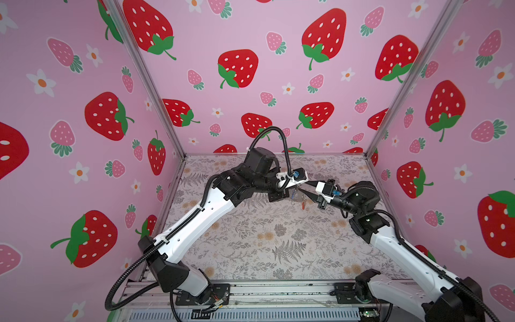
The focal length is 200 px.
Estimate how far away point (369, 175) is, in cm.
114.2
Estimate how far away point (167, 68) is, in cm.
87.7
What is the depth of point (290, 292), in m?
0.771
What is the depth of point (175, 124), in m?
1.110
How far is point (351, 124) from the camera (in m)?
1.117
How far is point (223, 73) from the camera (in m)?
0.898
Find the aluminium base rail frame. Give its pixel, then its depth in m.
(288, 301), 0.744 m
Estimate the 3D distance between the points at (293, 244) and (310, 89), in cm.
74.3
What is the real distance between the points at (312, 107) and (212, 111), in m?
0.530
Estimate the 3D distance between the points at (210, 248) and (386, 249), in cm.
68.5
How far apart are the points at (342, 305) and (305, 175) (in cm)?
55.4
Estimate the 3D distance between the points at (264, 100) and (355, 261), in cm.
86.3
